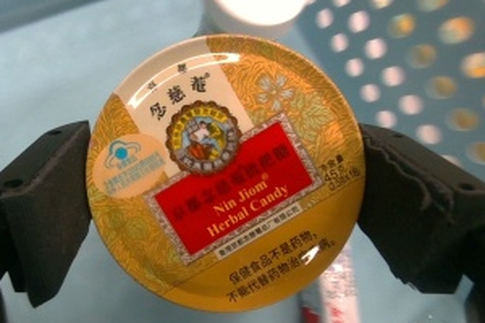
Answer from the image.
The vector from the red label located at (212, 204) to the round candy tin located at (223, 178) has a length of 0.6 cm.
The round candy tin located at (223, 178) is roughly 6.4 cm across.
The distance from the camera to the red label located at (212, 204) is 8.0 cm.
